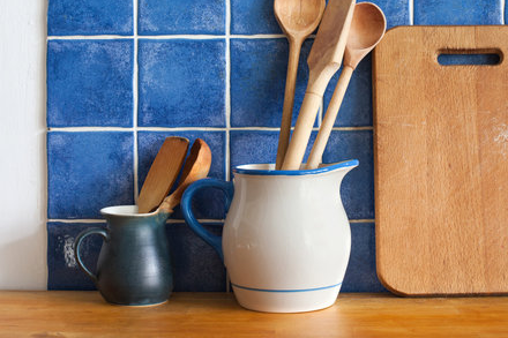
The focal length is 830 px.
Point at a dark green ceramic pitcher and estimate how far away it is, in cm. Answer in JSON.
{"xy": [131, 257], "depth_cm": 89.8}
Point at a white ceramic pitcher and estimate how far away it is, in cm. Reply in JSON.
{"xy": [281, 234], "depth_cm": 86.7}
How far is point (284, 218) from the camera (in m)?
0.870
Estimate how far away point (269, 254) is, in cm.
86.7
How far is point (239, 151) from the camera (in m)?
0.972
